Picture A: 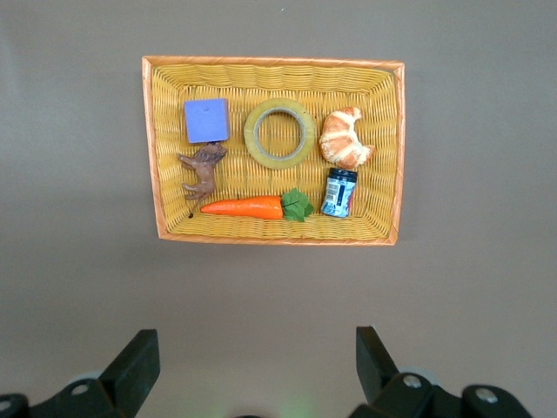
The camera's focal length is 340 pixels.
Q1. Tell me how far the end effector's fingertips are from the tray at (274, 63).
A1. I estimate 427 mm.

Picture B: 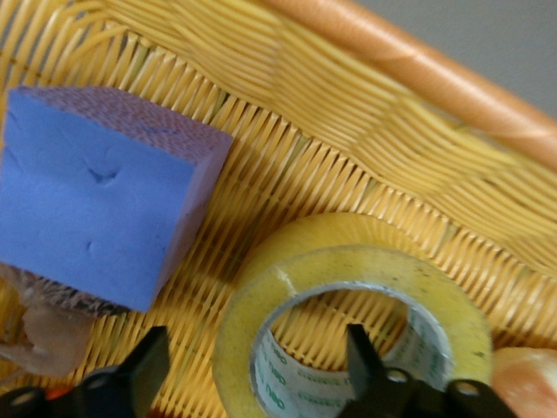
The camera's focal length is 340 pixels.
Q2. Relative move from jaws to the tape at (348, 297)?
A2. That's 46 mm to the right, 13 mm up and 12 mm forward.

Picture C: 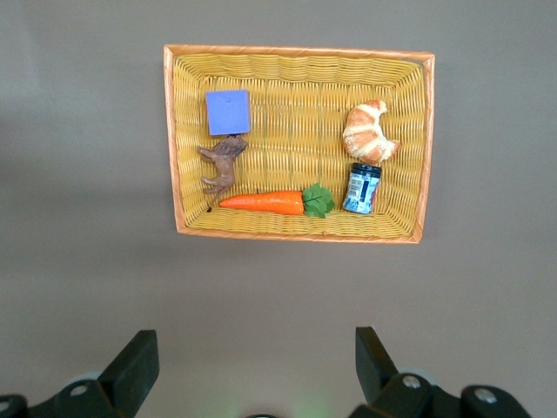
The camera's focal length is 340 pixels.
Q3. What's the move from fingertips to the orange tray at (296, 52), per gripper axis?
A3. Go 36 mm to the right, 245 mm up and 341 mm forward.

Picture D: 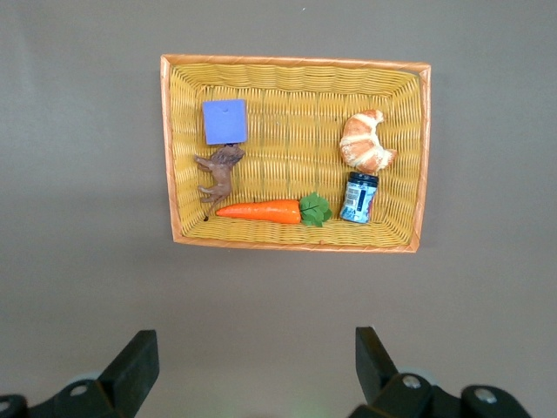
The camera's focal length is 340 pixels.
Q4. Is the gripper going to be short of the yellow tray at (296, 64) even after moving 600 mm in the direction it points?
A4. no

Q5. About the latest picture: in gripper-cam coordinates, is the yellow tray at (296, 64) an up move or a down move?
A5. Move the hand up.

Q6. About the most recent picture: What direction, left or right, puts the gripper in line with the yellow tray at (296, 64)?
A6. The answer is right.

